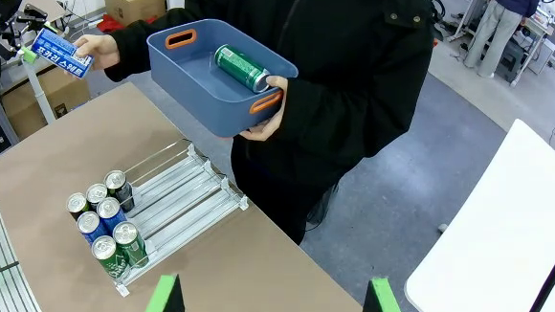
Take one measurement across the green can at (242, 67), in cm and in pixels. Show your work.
True size ≈ 5.3 cm
Edge pixels: (235, 79), (249, 58)
Apparent size = √((249 - 235)² + (79 - 58)²) = 25 px
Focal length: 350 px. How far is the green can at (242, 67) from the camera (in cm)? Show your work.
Distance = focal length · true size / apparent size = 350 · 5.3 / 25 = 74.2 cm
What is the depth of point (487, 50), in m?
2.949
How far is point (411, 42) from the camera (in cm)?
57.3
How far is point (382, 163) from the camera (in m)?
2.191
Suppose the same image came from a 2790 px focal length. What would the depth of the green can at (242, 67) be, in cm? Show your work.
Distance = focal length · true size / apparent size = 2790 · 5.3 / 25 = 591.5 cm
